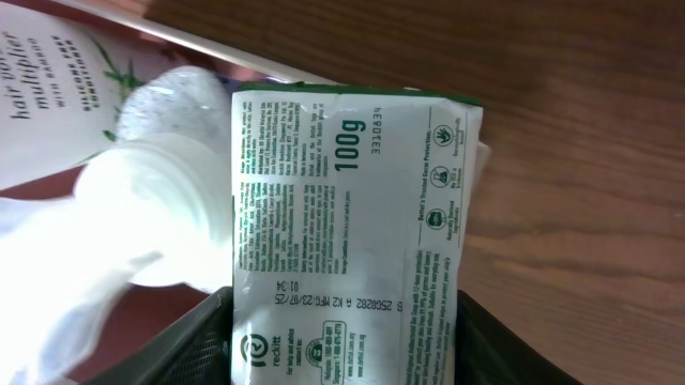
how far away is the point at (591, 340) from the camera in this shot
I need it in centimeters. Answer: Depth: 21.2 cm.
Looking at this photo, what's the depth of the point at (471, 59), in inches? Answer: About 7.1 in from the camera.
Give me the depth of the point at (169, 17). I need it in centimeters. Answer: 19.9 cm, roughly.
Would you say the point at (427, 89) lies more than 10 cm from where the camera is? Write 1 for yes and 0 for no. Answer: 1
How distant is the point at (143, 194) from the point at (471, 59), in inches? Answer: About 6.5 in.
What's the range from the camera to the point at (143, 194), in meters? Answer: Close to 0.091 m.
